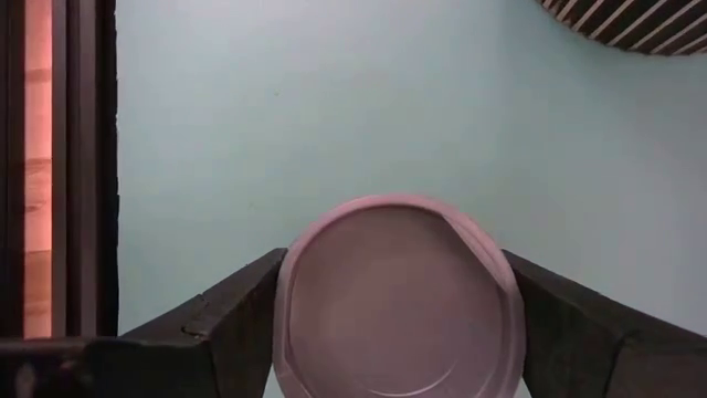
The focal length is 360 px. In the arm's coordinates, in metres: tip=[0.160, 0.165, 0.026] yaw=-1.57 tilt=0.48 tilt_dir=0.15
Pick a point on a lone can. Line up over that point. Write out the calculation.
Lone can: at (397, 299)
Going straight down, the gripper lands at: (389, 264)
Error right in the image: about 0.001 m
Error up in the image: about -0.008 m
Image right, in the arm's axes = (cos(yaw), sin(yaw)) = (cos(-1.57), sin(-1.57)) = (0.001, -1.000)
Image up, in the arm's axes = (-sin(yaw), cos(yaw)) = (1.000, 0.001)
Move = error right * image right + error up * image up = 0.001 * (0.001, -1.000) + (-0.008) * (1.000, 0.001) = (-0.008, -0.001) m
Goal = tip + move = (0.160, 0.165) + (-0.008, -0.001) = (0.152, 0.164) m
Length of the move = sqrt((-0.008)^2 + (-0.001)^2) = 0.008 m
Lined up already (within 0.02 m)? 0.008 < 0.02, so yes
